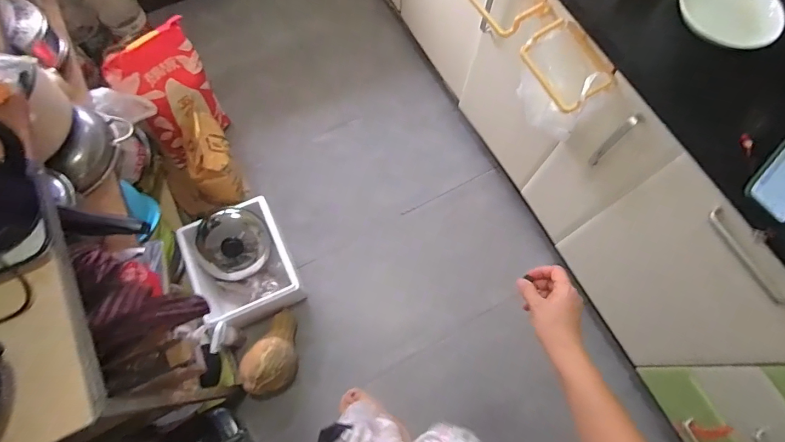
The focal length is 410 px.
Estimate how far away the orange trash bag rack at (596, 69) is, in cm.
87.8
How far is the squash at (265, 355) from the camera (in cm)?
126.3
